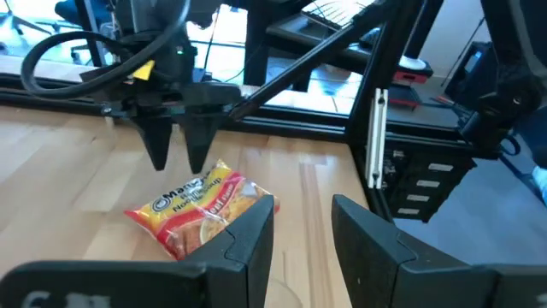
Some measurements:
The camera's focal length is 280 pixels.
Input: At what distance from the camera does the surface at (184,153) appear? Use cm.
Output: around 42.2 centimetres
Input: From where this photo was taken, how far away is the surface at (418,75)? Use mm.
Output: around 2576 millimetres
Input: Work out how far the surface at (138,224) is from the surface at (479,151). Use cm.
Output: around 57.4 centimetres
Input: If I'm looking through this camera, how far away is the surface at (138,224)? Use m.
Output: around 0.318 metres
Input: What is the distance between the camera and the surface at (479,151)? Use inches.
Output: around 19.9 inches
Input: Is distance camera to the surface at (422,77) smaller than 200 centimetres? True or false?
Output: false
